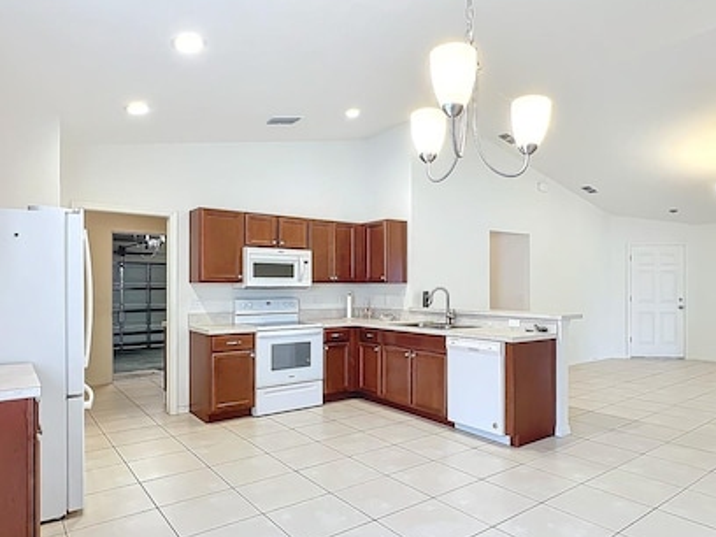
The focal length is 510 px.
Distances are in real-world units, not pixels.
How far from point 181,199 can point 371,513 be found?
3.69 metres

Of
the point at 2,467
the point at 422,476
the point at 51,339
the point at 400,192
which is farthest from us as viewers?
the point at 400,192

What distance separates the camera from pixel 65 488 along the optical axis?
2.79 metres

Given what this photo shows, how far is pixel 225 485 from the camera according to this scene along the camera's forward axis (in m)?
3.22

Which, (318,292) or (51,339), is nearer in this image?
(51,339)

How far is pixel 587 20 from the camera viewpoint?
324 centimetres

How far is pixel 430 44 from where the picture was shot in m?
3.43

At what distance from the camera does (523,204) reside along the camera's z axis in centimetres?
717

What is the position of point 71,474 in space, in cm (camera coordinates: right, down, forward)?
(-157, 114, 283)

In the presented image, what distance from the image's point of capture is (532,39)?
3548mm

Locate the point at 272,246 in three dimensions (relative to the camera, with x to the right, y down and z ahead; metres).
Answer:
(-0.88, -0.22, 5.37)

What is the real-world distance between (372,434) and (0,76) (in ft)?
11.9

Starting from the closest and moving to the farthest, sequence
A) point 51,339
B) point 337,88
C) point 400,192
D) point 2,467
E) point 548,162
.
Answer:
point 2,467 < point 51,339 < point 337,88 < point 400,192 < point 548,162

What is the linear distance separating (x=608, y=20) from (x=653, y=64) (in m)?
1.34

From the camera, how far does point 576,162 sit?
22.4 feet

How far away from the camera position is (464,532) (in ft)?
8.34

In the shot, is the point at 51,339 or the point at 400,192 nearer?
the point at 51,339

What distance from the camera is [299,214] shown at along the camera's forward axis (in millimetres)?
5905

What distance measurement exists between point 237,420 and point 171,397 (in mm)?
807

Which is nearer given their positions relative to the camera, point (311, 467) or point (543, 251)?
point (311, 467)

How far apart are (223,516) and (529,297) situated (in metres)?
5.61

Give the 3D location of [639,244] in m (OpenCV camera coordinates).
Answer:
(4.88, -0.39, 8.64)

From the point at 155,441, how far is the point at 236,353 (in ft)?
3.32
